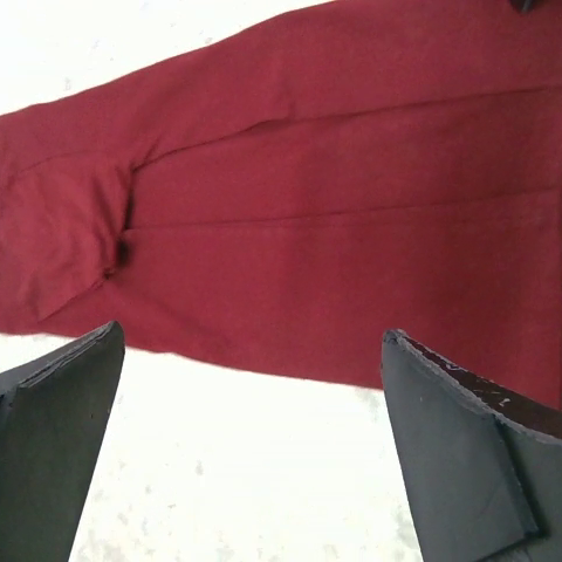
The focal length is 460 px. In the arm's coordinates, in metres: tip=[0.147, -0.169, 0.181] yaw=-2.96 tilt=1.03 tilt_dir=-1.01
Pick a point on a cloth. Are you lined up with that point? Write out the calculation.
Cloth: at (334, 176)
Spot straight below the gripper: (404, 321)
Offset right in the image ≈ -0.048 m
Offset up in the image ≈ 0.100 m
Image right, in the arm's axes = (cos(yaw), sin(yaw)) = (cos(-2.96), sin(-2.96)) = (-0.984, -0.181)
Image up, in the arm's axes = (-sin(yaw), cos(yaw)) = (0.181, -0.984)
Move = offset right × image right + offset up × image up = -0.048 × (-0.984, -0.181) + 0.100 × (0.181, -0.984) = (0.065, -0.090) m
Target = tip + move = (0.147, -0.169) + (0.065, -0.090) = (0.212, -0.259) m
Length of the move = √(0.065² + (-0.090)²) = 0.111 m
Lined up (within 0.02 m)? 0.111 ≥ 0.02, so no
